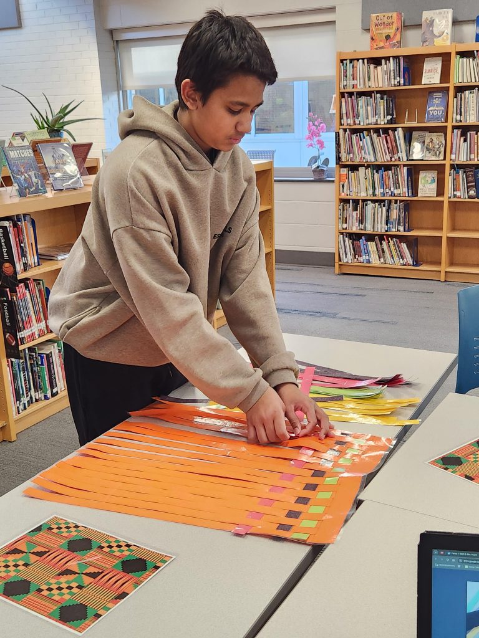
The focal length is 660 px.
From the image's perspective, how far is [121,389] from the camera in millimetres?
1591

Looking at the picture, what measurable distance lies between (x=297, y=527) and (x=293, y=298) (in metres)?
4.49

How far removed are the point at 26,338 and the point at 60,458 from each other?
65cm

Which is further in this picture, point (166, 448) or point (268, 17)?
point (268, 17)

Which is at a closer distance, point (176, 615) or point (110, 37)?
point (176, 615)

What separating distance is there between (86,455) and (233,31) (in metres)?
0.87

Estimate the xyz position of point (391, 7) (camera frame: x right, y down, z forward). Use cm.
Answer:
(135, -276, 580)

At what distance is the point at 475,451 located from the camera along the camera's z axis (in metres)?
1.31

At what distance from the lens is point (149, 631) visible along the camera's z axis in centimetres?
85

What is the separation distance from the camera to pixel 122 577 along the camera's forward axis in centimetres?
96

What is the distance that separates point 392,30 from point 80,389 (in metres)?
5.14

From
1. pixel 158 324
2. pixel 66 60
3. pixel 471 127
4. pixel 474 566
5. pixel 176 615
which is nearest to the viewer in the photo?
pixel 474 566

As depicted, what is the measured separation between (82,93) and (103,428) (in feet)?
21.2

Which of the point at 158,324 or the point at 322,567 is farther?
the point at 158,324

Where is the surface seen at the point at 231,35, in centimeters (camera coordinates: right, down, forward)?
(-1, -52, 120)

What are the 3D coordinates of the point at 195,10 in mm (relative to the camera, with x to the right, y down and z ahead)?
(-453, -3180, 6766)

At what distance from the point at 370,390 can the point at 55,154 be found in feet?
8.32

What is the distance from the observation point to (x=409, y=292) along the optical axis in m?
5.57

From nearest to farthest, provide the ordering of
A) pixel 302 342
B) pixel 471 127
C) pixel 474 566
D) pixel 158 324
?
pixel 474 566 → pixel 158 324 → pixel 302 342 → pixel 471 127

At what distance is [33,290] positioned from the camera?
323cm

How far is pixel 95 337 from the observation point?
1438mm

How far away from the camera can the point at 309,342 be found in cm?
202

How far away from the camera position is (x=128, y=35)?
719 cm
